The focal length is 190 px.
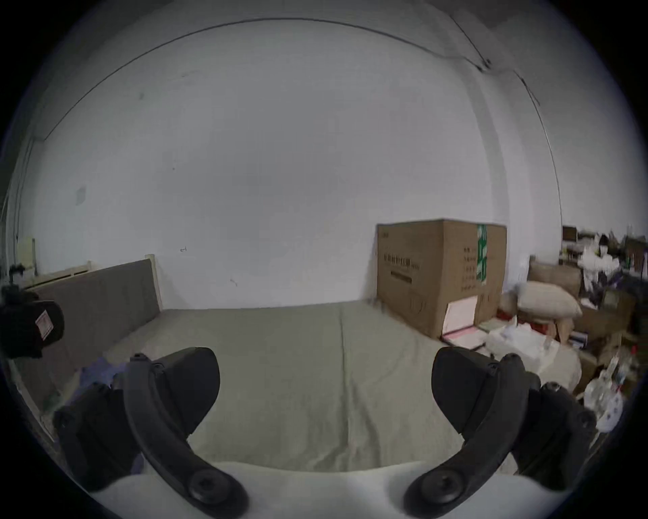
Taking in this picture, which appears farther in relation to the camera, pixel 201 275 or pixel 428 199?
pixel 428 199

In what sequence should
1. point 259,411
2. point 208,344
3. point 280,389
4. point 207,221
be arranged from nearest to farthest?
point 259,411, point 280,389, point 208,344, point 207,221

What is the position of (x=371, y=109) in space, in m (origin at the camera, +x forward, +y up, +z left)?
(1.060, 1.065, -0.333)

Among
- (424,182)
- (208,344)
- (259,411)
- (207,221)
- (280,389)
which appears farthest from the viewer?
(424,182)

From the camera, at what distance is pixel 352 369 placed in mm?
550

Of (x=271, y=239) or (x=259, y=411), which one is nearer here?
(x=259, y=411)

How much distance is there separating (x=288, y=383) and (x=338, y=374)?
0.511 feet

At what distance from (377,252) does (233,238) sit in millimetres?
905

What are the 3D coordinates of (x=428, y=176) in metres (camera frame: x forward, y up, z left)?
(1.177, 0.602, -0.758)

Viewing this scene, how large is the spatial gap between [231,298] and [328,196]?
874 millimetres

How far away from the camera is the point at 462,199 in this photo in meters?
1.237

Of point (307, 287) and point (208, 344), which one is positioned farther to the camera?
point (307, 287)

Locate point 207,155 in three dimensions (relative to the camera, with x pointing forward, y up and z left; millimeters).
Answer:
(953, 660, 736)

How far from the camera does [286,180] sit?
1069 mm

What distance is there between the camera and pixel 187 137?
89.9 centimetres

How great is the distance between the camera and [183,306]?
1.034 metres

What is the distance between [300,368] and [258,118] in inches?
54.27

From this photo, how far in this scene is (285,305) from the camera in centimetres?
115.2

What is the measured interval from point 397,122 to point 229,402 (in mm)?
1745

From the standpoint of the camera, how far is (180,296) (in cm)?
102.4

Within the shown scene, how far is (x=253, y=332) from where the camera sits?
0.799m

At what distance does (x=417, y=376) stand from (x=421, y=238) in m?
0.554

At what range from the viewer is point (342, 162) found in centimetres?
110.1
